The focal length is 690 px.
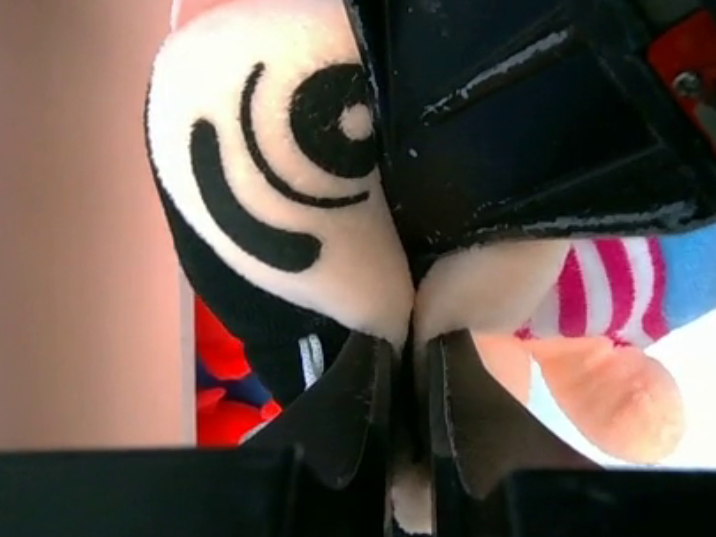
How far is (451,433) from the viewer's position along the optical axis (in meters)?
0.083

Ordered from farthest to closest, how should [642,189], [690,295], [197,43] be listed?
[690,295], [197,43], [642,189]

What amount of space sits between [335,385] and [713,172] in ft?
0.192

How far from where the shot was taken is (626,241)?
5.62 inches

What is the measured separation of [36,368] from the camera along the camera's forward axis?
1.503ft

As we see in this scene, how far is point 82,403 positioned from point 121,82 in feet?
0.644

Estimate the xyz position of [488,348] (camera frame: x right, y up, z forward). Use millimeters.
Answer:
(25, -15, 131)

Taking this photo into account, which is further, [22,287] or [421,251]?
[22,287]

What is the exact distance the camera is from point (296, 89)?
0.117 metres

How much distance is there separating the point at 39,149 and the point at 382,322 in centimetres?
38.1

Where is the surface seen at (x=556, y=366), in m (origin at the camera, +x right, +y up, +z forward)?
(0.043, -0.021, 0.149)

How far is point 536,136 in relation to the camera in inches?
3.51

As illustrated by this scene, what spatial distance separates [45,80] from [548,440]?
43.1cm

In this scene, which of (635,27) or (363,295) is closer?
(635,27)

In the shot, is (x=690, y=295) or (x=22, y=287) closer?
(x=690, y=295)

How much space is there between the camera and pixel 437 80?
9.7cm

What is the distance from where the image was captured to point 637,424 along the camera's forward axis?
0.143 meters

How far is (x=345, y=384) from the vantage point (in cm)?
10.2

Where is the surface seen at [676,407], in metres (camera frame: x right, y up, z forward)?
(0.069, -0.030, 0.145)

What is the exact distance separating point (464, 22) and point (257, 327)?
7.6cm

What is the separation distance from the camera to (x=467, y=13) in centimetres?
8.5

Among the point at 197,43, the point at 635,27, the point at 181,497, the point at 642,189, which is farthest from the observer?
the point at 197,43
